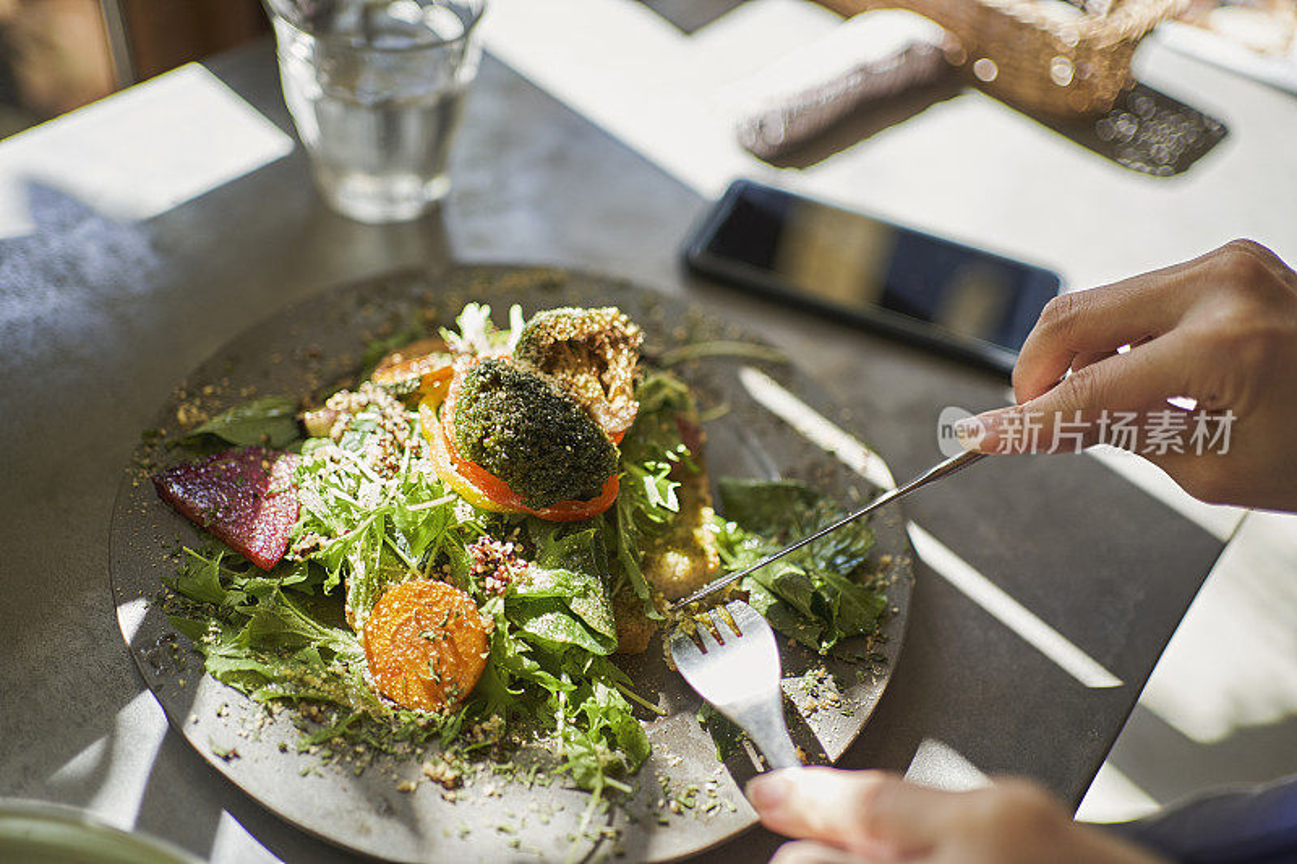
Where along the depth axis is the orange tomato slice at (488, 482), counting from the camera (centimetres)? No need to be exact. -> About 46 cm
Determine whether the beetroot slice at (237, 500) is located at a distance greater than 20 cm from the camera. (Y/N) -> Y
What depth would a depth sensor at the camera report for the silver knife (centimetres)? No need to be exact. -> About 47 cm
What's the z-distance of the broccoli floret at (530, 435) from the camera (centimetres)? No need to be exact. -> About 44 cm
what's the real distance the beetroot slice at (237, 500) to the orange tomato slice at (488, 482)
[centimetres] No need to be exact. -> About 8 cm
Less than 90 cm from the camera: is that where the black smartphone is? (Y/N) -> Y
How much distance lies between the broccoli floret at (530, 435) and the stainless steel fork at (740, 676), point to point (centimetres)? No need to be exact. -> About 9 cm
